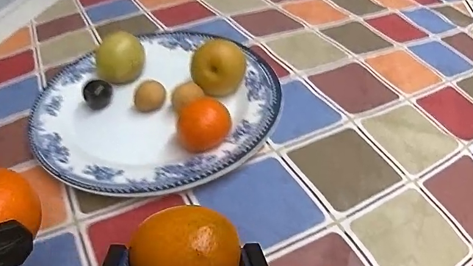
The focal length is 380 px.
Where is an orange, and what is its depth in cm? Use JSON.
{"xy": [183, 252], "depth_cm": 11.0}
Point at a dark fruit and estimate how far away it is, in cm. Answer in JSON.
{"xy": [98, 93], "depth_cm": 31.6}
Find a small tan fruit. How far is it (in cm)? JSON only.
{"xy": [149, 95], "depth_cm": 30.7}
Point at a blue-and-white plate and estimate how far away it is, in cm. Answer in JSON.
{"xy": [118, 150], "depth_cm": 28.9}
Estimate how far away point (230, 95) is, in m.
0.321
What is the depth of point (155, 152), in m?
0.283
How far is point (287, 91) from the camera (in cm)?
32.6
